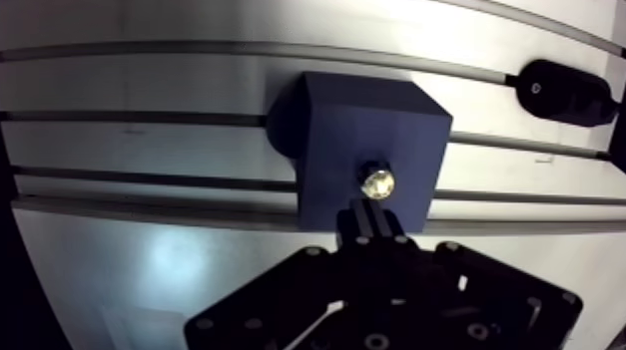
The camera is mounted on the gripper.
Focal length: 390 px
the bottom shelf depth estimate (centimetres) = can't see any bottom shelf
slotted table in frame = yes
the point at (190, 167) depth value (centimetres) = 27
